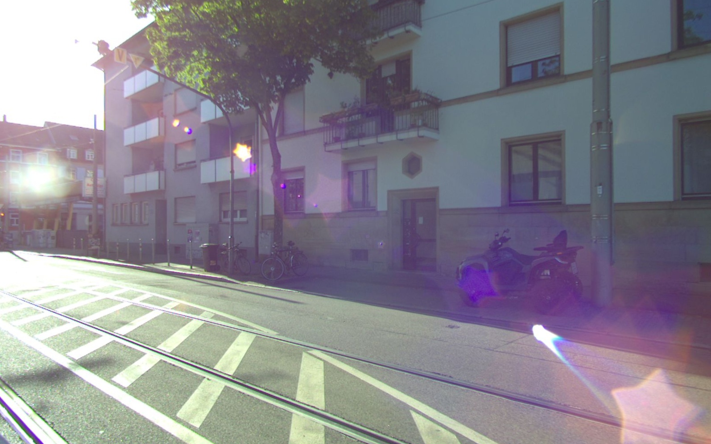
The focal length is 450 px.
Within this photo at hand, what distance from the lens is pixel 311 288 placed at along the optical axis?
12.3 meters

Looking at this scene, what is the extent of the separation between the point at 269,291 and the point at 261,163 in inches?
311

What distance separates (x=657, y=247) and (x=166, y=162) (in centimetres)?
2239

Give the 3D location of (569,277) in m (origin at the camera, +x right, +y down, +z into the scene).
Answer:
(4.14, 1.05, 8.69)

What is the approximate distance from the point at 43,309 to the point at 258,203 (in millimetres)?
10403

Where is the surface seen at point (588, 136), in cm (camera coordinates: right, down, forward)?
(543, -195, 1050)

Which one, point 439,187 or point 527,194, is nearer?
point 527,194

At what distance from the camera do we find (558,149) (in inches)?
454

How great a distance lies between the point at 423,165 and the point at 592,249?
16.7 feet

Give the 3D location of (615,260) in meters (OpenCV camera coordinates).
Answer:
(4.88, 0.69, 8.46)

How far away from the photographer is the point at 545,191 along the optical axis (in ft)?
38.2

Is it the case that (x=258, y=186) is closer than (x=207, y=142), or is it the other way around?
(x=258, y=186)

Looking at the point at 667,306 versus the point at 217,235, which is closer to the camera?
the point at 667,306

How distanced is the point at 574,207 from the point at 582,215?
9.5 inches

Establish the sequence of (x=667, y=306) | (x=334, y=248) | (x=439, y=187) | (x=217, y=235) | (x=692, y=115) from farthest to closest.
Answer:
(x=217, y=235) → (x=334, y=248) → (x=439, y=187) → (x=692, y=115) → (x=667, y=306)

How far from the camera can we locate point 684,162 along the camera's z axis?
9.51m

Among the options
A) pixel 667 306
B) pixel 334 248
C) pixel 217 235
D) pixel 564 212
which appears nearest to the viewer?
pixel 667 306

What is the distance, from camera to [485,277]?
912 cm

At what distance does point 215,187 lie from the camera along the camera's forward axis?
20769 mm

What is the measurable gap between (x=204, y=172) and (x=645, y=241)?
689 inches

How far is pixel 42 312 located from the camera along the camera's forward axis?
827cm

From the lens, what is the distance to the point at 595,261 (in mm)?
8581

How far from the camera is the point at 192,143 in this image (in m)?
22.5
